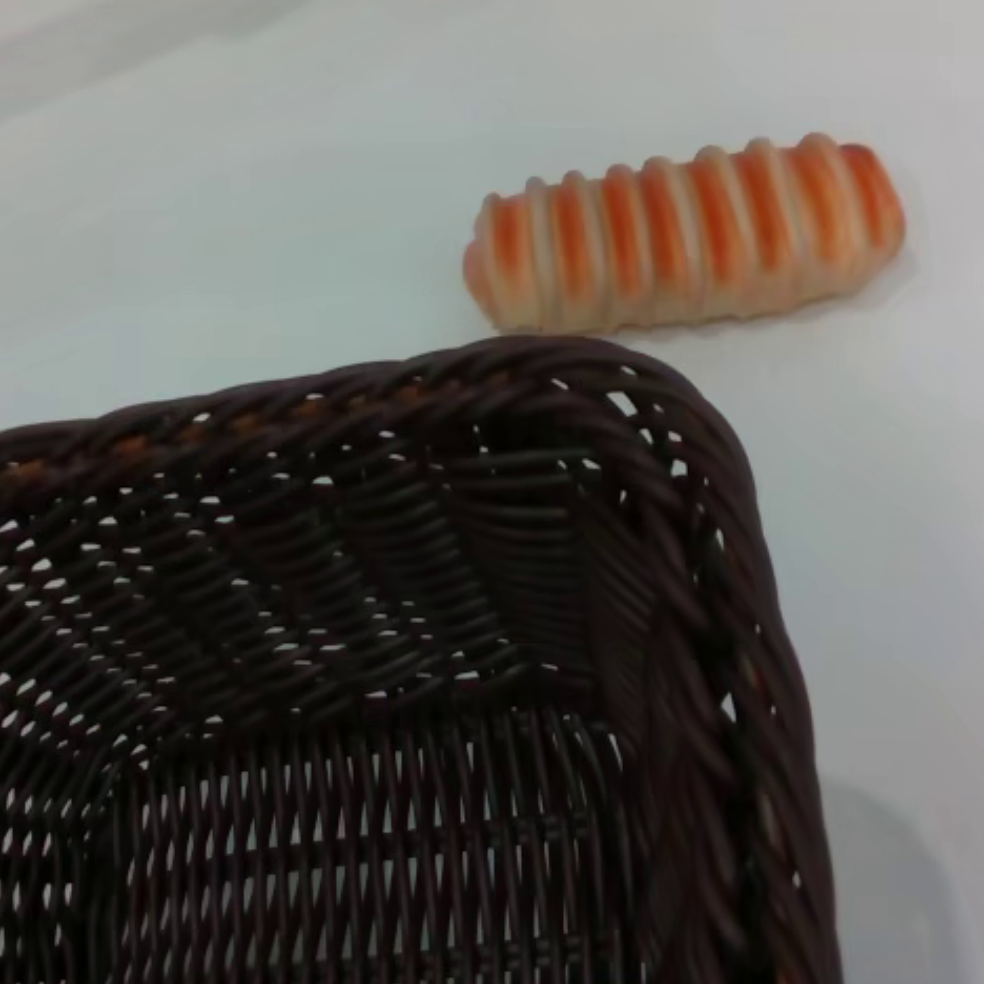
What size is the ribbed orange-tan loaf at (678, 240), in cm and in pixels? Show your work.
Actual size ≈ 14.3 cm
Edges: (464, 276), (898, 204)
Size in the image = √((898 − 464)² + (276 − 204)²) = 440 px
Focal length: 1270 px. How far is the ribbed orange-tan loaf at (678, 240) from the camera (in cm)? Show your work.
Distance from the camera = focal length × actual size / size in the image = 1270 × 14.3 / 440 = 41.3 cm
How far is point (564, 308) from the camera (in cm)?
41.2
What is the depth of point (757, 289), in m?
0.41
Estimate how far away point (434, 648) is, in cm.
34.5
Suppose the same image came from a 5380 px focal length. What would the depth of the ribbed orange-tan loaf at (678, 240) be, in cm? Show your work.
Distance from the camera = focal length × actual size / size in the image = 5380 × 14.3 / 440 = 174.8 cm
